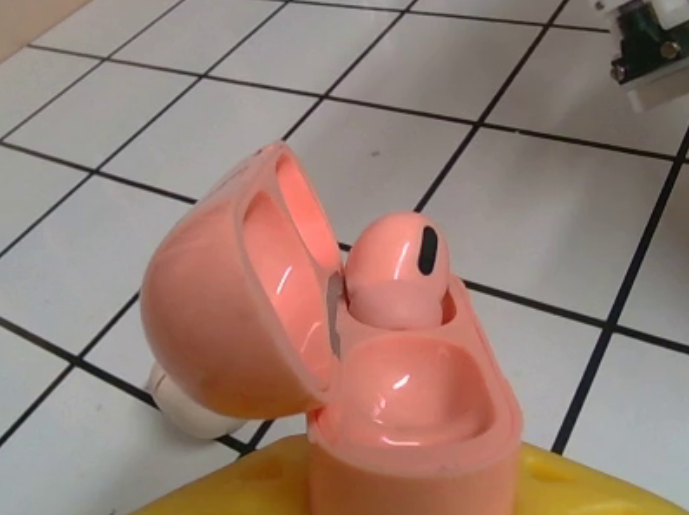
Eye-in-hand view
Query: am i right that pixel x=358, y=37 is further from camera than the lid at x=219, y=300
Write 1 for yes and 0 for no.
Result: 1
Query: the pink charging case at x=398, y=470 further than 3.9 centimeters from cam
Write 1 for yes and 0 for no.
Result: 1
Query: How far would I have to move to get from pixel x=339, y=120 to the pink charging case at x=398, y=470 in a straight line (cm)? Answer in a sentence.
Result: The direct distance between pixel x=339, y=120 and the pink charging case at x=398, y=470 works out to 33.8 centimeters.
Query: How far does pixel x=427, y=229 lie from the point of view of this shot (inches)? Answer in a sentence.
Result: Seen from the camera, pixel x=427, y=229 lies at a depth of 3.8 inches.
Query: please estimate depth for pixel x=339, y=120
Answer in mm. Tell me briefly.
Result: From the lens, pixel x=339, y=120 is about 383 millimeters away.
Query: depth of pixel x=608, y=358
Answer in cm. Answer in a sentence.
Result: Seen from the camera, pixel x=608, y=358 lies at a depth of 24.3 centimeters.
